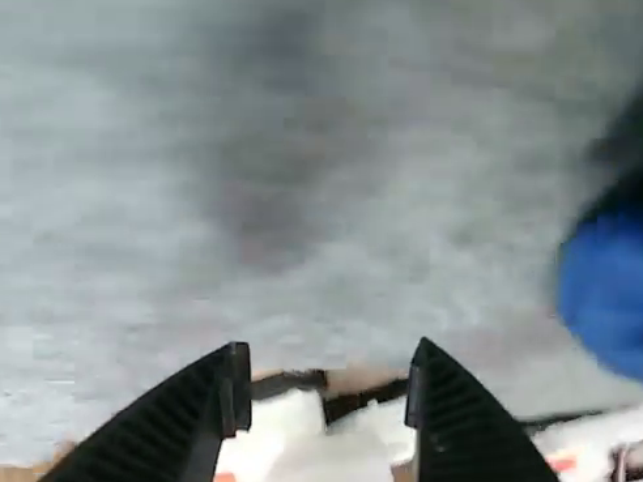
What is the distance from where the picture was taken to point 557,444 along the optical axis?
347 mm

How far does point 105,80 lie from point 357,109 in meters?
0.04

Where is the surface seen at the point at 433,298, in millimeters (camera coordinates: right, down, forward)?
(30, 15, 161)

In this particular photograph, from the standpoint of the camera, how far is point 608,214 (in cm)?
13.7

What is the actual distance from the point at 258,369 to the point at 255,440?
42 millimetres

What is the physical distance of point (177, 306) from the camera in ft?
0.45

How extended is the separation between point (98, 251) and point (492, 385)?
185 millimetres

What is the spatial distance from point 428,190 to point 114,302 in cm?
7.2

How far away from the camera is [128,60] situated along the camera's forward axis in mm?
77

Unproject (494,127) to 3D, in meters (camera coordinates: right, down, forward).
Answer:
(0.029, -0.019, 0.105)

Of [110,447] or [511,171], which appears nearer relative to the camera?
[110,447]

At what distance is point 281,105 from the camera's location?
0.294 ft

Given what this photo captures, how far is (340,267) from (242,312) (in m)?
0.03

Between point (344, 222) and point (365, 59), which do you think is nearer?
point (365, 59)

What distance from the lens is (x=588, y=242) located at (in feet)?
0.45

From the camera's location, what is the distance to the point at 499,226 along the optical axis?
0.13 m

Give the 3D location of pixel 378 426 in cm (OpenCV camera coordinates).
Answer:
(2.2, 7.2, 23.2)

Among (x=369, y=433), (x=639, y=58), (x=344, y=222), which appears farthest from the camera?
(x=369, y=433)

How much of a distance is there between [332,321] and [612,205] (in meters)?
0.07

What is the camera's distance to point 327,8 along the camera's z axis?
3.05 inches

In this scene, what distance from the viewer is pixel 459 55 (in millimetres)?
89

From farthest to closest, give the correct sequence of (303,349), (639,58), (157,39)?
(303,349), (639,58), (157,39)

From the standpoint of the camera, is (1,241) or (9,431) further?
(9,431)
